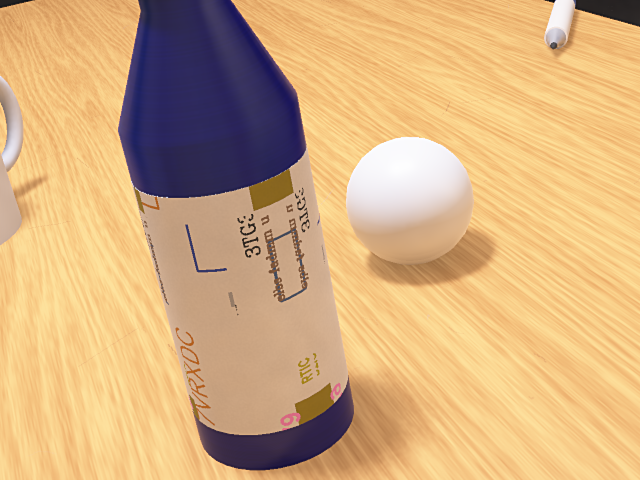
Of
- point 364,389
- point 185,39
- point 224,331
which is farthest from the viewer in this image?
point 364,389

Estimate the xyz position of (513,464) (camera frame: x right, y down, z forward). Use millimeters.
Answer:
(62, 72, 322)

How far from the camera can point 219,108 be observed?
0.289 meters

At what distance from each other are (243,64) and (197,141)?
27mm

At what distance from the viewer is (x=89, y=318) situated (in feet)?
1.508

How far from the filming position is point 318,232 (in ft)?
1.068

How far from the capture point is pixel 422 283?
1.437 ft

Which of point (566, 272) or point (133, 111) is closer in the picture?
point (133, 111)

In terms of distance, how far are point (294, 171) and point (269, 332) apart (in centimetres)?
5.2

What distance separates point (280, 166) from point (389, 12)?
2.004 ft

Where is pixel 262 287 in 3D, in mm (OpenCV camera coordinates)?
(-18, 15, 311)

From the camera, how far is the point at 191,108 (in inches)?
11.36

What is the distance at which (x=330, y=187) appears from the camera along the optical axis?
551 mm

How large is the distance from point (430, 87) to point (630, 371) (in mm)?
356

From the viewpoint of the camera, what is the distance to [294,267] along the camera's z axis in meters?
0.315

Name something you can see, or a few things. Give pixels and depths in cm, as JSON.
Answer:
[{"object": "marker", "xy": [559, 23], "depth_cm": 70.7}]

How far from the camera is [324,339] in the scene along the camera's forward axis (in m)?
0.333

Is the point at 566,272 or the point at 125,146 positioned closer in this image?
the point at 125,146
